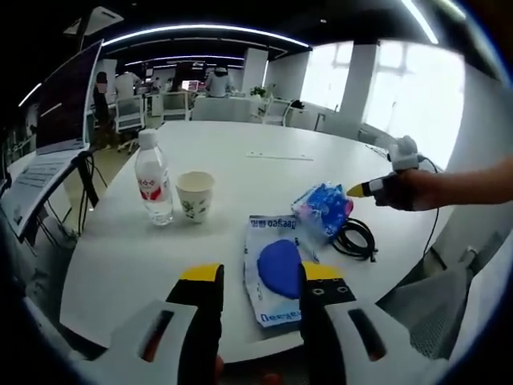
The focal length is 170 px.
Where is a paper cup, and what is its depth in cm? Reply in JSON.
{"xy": [195, 184], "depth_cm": 30.8}
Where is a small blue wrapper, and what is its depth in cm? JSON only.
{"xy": [323, 208], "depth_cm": 31.9}
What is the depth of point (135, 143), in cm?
248.7
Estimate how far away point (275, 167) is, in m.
0.575
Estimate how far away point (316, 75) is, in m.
3.583
